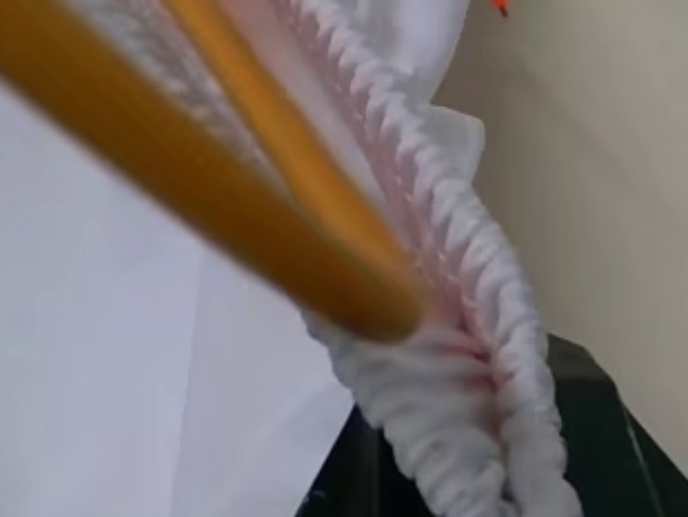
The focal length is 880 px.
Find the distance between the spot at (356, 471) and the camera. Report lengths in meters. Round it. 0.06 meters
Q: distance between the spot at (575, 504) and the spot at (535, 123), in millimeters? 146 millimeters
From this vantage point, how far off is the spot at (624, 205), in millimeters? 183 millimeters
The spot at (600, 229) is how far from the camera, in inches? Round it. 7 inches
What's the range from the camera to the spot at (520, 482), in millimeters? 61 millimeters
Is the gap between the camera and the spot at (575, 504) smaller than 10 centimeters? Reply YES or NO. YES
